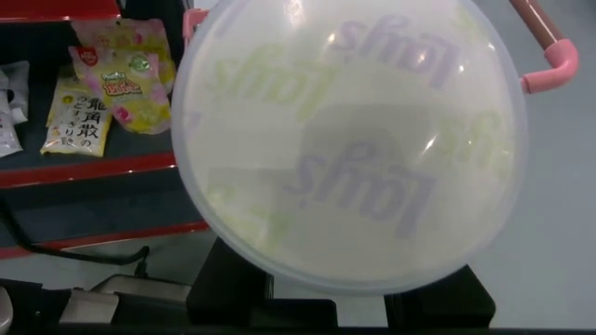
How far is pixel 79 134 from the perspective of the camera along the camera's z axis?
69.6 cm

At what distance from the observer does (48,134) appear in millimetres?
688

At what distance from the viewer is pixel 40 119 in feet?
2.384

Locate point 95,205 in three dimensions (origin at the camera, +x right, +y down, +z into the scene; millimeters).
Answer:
(-696, 129, 1053)

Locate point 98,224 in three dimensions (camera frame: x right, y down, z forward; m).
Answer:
(-0.674, 0.193, 1.034)

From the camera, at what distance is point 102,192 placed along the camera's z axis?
1069 mm

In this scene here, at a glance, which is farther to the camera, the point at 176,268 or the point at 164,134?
the point at 176,268

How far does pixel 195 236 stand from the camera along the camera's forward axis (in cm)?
114.1

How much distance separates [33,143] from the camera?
0.699 metres

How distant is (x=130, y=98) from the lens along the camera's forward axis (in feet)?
2.123

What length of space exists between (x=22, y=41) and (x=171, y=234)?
0.715m

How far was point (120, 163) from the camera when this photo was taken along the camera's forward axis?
714 millimetres

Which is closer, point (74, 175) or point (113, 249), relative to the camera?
point (74, 175)

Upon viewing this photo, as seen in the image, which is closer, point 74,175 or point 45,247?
point 74,175

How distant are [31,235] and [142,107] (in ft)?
2.378

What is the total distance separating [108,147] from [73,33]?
289 millimetres

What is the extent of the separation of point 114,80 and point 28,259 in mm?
825

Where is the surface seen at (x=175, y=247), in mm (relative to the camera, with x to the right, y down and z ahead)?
(-445, 296, 1122)

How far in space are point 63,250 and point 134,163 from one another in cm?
60.1

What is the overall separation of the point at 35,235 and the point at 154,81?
800mm

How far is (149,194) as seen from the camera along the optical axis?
108.4 cm
